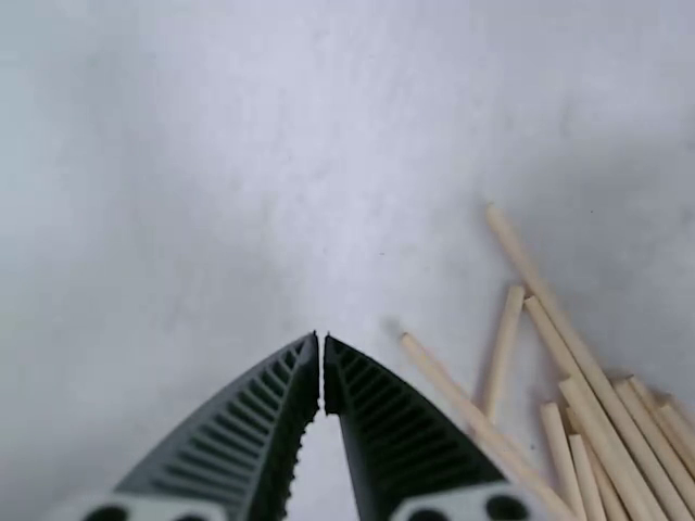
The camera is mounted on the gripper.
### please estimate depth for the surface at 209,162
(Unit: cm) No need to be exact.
16

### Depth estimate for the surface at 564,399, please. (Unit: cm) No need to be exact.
15

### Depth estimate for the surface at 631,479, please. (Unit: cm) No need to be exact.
15

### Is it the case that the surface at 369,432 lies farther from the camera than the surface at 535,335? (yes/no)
No

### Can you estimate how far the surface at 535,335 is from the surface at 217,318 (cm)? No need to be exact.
10

